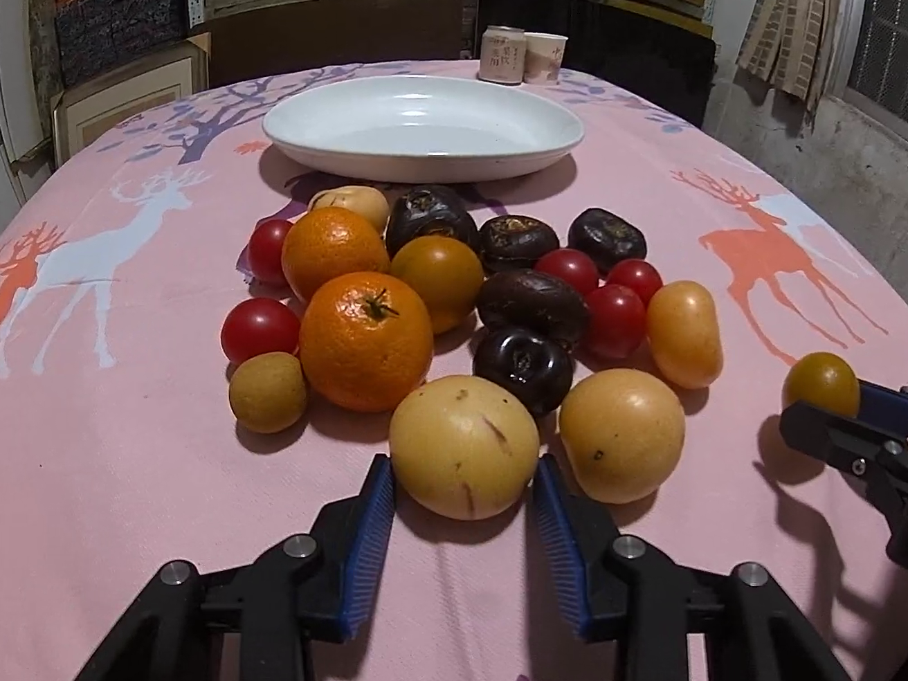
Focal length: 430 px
Input: Looking at the picture, what's the actual width of the pale yellow fruit located at [461, 446]? (in cm) Just the number.
Output: 4.2
Input: Distance, the pale yellow fruit located at [461, 446] to the greenish-orange citrus located at [819, 383]? (in cm) Just the number.
Output: 13.4
Input: How far off is the greenish-orange citrus located at [819, 383] from whoever took this picture? (in cm) Just the number.
Output: 11.7
Input: Checking: how far is the pale yellow fruit located at [461, 446] from my camera right now? (in cm) Just the number.
Output: 10.4
Input: Give me the range from the camera to the white dish located at [424, 131]. (in cm) Just the number.
Output: 33.0
